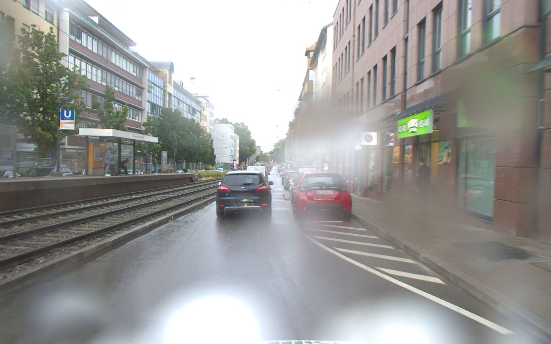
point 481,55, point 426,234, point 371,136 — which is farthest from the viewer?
point 371,136

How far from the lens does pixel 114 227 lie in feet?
41.1

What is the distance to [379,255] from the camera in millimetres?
8491

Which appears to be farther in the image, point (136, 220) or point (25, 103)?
point (25, 103)

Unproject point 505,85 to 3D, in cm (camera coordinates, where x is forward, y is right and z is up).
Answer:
(980, 476, 168)

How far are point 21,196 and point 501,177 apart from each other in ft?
57.0

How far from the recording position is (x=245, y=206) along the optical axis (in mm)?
13913

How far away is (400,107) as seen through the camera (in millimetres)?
18371

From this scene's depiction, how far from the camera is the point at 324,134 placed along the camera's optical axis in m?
48.3

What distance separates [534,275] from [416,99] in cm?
1083

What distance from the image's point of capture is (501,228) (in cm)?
980

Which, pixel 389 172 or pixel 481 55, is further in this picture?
pixel 389 172

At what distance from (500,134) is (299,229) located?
529cm

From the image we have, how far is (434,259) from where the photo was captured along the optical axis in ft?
24.5

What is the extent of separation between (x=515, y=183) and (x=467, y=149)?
9.70 ft

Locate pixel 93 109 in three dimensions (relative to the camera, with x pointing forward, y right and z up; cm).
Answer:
(5149, -2069, 628)

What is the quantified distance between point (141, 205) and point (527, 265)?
17842 mm

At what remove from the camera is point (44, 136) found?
3512 cm

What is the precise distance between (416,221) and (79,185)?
16.4 metres

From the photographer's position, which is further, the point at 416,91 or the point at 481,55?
the point at 416,91

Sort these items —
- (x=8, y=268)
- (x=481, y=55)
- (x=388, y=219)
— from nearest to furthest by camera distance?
(x=8, y=268)
(x=481, y=55)
(x=388, y=219)

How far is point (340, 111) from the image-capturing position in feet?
119

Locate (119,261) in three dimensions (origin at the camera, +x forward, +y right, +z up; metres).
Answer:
(7.98, -2.76, -1.52)
